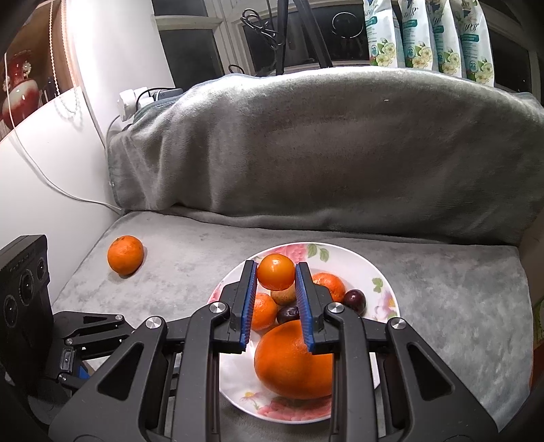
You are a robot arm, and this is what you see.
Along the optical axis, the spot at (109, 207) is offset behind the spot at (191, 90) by 7.3 in.
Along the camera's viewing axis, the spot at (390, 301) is 5.9 in out.
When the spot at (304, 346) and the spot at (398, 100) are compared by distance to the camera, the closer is the spot at (304, 346).
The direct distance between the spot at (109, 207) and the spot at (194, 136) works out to 15.5 in.
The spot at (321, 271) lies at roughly 8.3 in from the camera.
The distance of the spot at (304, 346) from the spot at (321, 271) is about 4.1 in.
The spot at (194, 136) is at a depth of 10.2 in.
